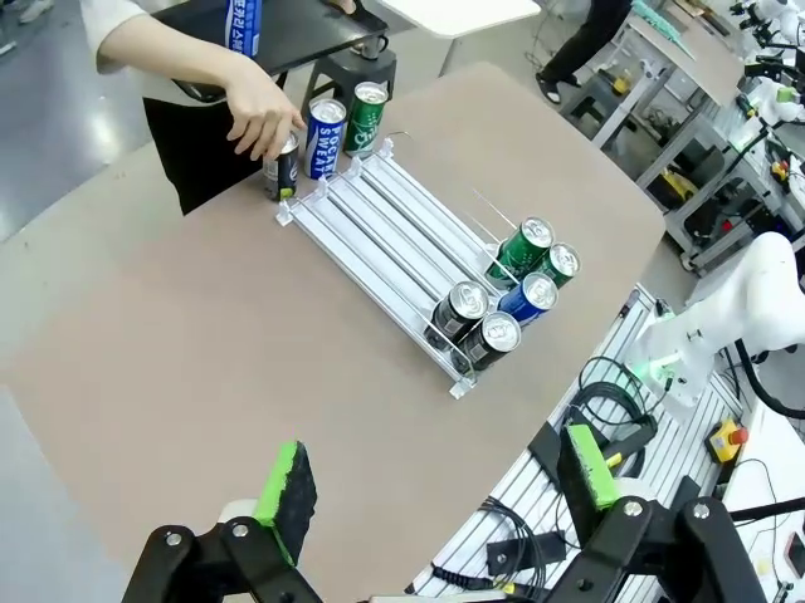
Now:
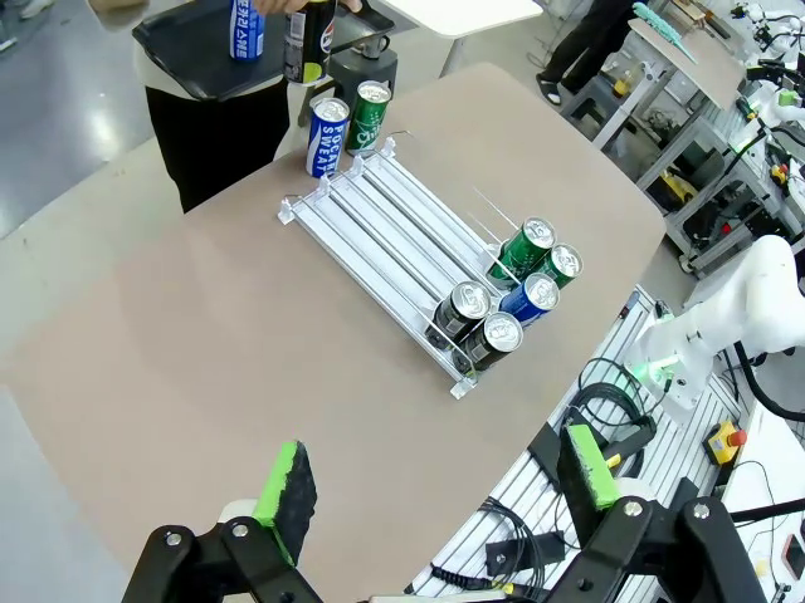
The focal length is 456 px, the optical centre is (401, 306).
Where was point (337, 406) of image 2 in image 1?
[336, 407]
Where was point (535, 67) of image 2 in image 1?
[534, 66]
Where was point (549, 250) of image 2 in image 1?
[547, 249]
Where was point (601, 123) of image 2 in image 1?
[601, 122]
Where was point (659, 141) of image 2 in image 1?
[659, 138]
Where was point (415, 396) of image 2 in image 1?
[414, 396]
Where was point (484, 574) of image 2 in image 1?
[485, 574]
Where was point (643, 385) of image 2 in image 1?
[644, 383]
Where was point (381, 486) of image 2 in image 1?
[381, 487]
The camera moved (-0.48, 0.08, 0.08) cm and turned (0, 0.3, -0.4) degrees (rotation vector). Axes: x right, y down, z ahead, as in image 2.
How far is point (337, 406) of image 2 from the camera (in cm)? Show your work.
Same point in image 1: (336, 407)
Lens distortion: small
Corrected for the turn = (336, 407) rotated by (0, -0.3, 0.4) degrees = (333, 407)
Disparity in x = 333 − 337 = -4 px, too small to triangulate
Depth ≈ 57.6 cm
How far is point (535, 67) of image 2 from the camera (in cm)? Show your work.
Same point in image 1: (534, 66)
Lens distortion: too large to triangulate
Depth ≈ 280.8 cm
